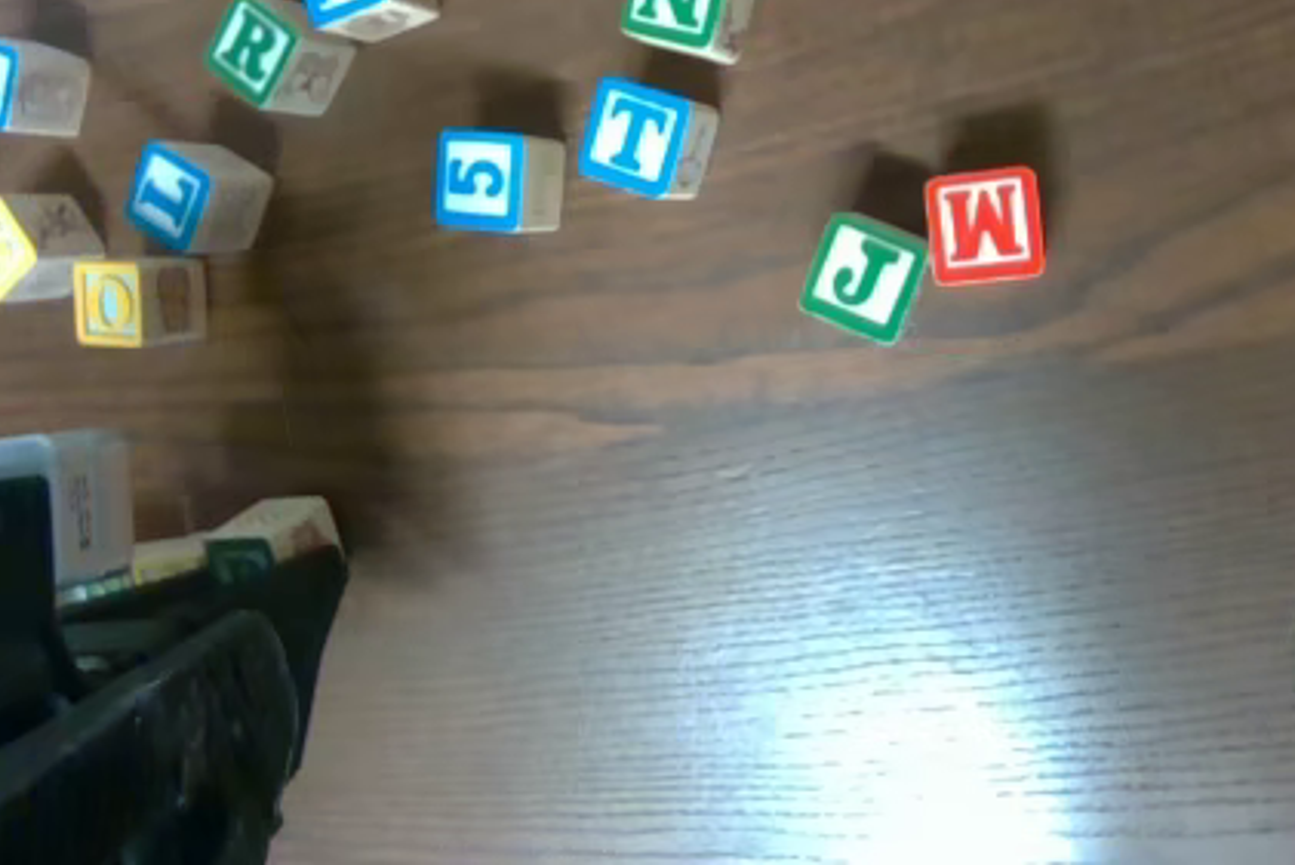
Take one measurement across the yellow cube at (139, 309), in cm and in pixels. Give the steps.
Actual size: about 3.1 cm
Edge pixels: (139, 260), (139, 346)
Apparent size = 346 - 260 = 86 px
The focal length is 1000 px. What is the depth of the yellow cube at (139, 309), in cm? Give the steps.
Distance from the camera = focal length * actual size / apparent size = 1000 * 3.1 / 86 = 36.0 cm
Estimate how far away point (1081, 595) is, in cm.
30.8
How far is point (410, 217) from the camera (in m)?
0.355
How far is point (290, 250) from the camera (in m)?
0.369
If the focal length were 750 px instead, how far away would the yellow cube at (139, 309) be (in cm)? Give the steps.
Distance from the camera = focal length * actual size / apparent size = 750 * 3.1 / 86 = 27.0 cm
